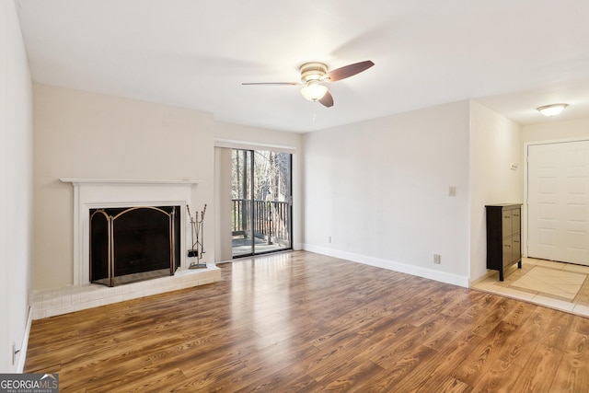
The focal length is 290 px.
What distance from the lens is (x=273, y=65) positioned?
277cm

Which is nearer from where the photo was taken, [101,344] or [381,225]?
[101,344]

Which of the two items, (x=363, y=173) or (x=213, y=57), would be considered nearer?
(x=213, y=57)

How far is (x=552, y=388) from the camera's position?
6.17ft

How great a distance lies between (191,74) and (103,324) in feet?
8.54

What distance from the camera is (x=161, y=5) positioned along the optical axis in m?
1.86

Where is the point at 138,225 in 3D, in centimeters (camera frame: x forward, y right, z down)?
(379, -203, 38)

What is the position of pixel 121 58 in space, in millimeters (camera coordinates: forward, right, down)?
(2629, -1565, -1245)

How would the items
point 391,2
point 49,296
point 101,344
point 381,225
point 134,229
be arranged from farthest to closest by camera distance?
point 381,225 → point 134,229 → point 49,296 → point 101,344 → point 391,2

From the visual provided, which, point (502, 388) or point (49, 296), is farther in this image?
point (49, 296)

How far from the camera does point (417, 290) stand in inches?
146

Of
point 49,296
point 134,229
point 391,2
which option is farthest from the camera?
point 134,229

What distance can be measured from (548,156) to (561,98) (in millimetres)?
1856

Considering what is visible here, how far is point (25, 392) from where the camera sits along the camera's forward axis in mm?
1624

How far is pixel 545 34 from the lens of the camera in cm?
219

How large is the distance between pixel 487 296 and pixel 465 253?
57 centimetres

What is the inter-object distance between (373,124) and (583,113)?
3.13 metres

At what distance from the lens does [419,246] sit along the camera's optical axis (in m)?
4.30

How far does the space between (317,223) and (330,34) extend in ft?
13.5

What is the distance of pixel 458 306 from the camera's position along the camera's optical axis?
3.19 meters

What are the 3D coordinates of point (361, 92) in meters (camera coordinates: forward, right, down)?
(3.52, 0.80, -1.25)

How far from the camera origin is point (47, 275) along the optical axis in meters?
3.23

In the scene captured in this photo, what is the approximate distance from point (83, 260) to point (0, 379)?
2266 mm
